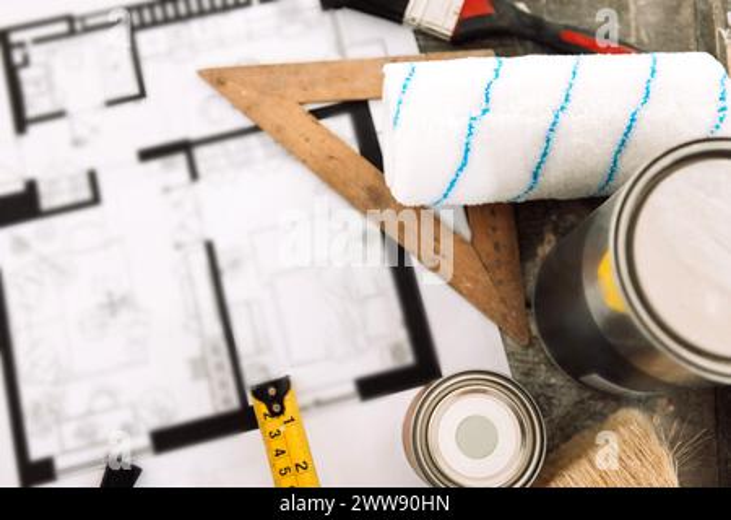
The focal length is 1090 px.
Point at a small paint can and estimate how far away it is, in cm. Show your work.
Location: (475, 433)
Edge pixels: (403, 426), (545, 439)
Span in the image = √((545 − 403)² + (439 − 426)²) = 143 px
Real span ≈ 7.1 cm
Distance = focal length × real span / span in the image = 1090 × 7.1 / 143 = 54.1 cm
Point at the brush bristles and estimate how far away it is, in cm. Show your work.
Location: (614, 457)
Edge pixels: (545, 468), (671, 450)
Span in the image = √((671 − 545)² + (468 − 450)²) = 127 px
Real span ≈ 6.4 cm
Distance = focal length × real span / span in the image = 1090 × 6.4 / 127 = 54.9 cm
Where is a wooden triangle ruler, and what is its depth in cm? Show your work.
Location: (366, 181)
Edge pixels: (233, 67), (528, 330)
Span in the image = √((528 − 233)² + (330 − 67)²) = 395 px
Real span ≈ 21.7 cm
Distance = focal length × real span / span in the image = 1090 × 21.7 / 395 = 59.9 cm
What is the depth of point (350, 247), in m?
0.59
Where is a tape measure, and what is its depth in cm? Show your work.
Location: (285, 434)
Edge pixels: (268, 382), (299, 486)
Span in the image = √((299 − 268)² + (486 − 382)²) = 109 px
Real span ≈ 5.7 cm
Distance = focal length × real span / span in the image = 1090 × 5.7 / 109 = 57.0 cm
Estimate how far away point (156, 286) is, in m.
0.59
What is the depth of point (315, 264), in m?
0.59
